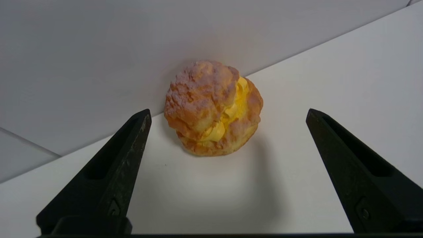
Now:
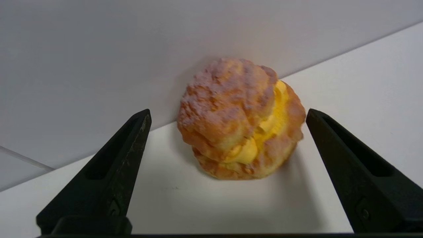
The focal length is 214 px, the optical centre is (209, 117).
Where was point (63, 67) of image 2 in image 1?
[72, 71]
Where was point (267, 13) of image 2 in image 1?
[231, 25]
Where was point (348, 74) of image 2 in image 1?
[302, 69]
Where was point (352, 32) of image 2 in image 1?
[304, 36]
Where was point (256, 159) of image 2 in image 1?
[224, 137]
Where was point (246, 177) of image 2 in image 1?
[218, 152]
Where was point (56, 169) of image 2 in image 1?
[62, 156]
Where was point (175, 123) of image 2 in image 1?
[162, 113]
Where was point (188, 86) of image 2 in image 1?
[171, 84]
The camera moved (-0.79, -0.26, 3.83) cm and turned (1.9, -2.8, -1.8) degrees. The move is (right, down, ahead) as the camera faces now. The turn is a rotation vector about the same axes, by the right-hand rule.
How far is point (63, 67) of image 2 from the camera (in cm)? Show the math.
Same point in image 1: (72, 71)
Lens distortion: small
Corrected for the turn = (72, 71) rotated by (-1.9, 2.8, 1.8) degrees = (88, 76)
Shift in x = 88 − 63 = 25 px
Pixels from centre = 88 − 209 = -121 px
Depth = (focal length × move right − pixels from centre × move ahead) ÷ shift = (214 × (-0.79) − (-121) × 3.83) ÷ 25 = (-169.06 − (-463.43)) ÷ 25 = 294.37 ÷ 25 = 11.8 cm
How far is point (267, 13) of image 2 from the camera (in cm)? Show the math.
Same point in image 1: (231, 25)
Lens distortion: small
Corrected for the turn = (231, 25) rotated by (-1.9, 2.8, 1.8) degrees = (244, 34)
Shift in x = 244 − 267 = -23 px
Pixels from centre = 244 − 209 = 35 px
Depth = (focal length × move right − pixels from centre × move ahead) ÷ shift = (214 × (-0.79) − 35 × 3.83) ÷ (-23) = (-169.06 − 134.05) ÷ (-23) = -303.11 ÷ (-23) = 13.2 cm
